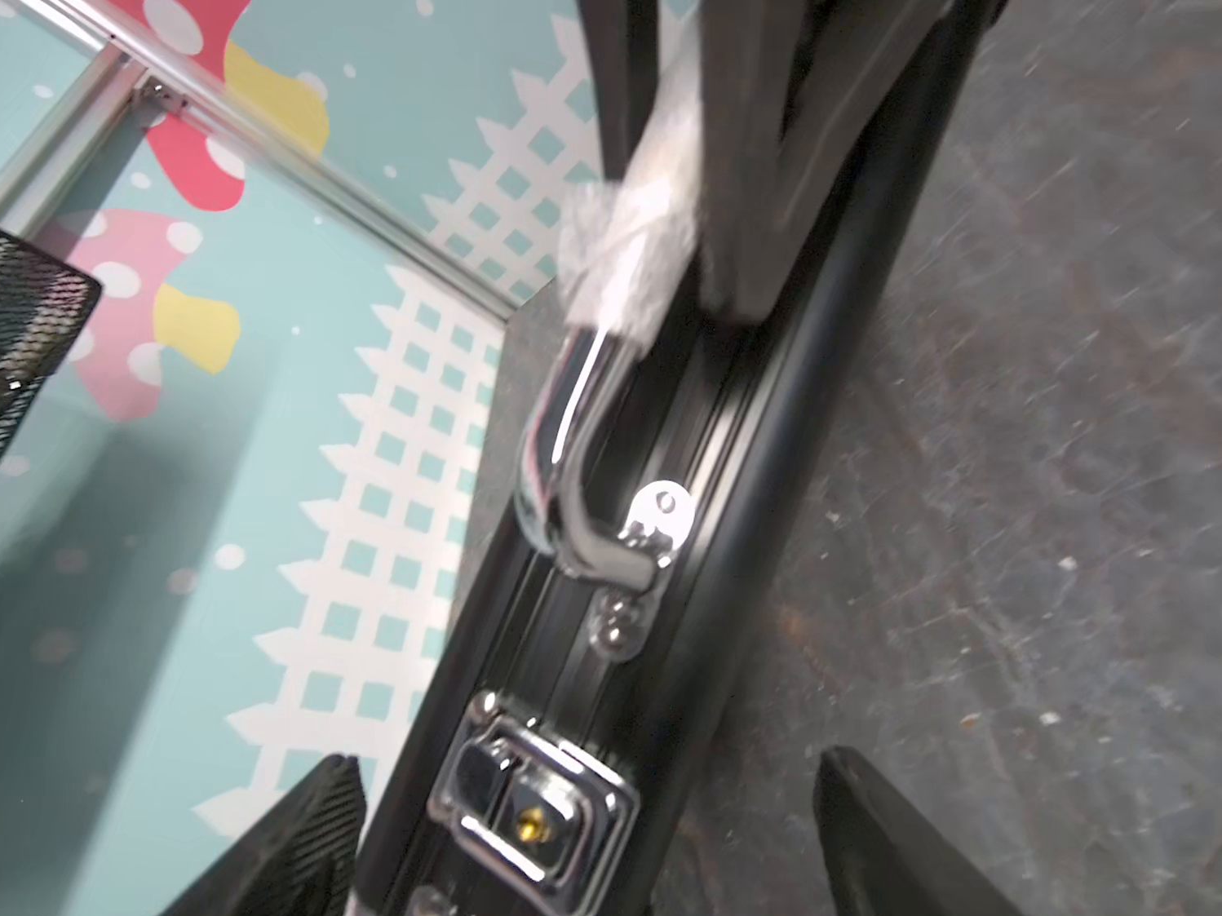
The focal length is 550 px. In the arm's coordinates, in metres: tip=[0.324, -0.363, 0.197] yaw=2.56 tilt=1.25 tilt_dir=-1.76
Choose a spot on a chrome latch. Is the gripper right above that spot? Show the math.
Chrome latch: pixel (532, 818)
Where the gripper would land: (693, 796)
Gap right in the image ≈ -0.023 m
Gap up in the image ≈ -0.003 m
Image right, in the arm's axes = (cos(yaw), sin(yaw)) = (cos(2.56), sin(2.56)) = (-0.836, 0.549)
Image up, in the arm's axes = (-sin(yaw), cos(yaw)) = (-0.549, -0.836)
Move = gap right * image right + gap up * image up = -0.023 * (-0.836, 0.549) + (-0.003) * (-0.549, -0.836) = (0.021, -0.010) m
Goal = tip + move = (0.324, -0.363) + (0.021, -0.010) = (0.345, -0.373) m
Length of the move = sqrt(0.021^2 + (-0.010)^2) = 0.023 m
Lined up (within 0.02 m)? 0.023 >= 0.02, so no
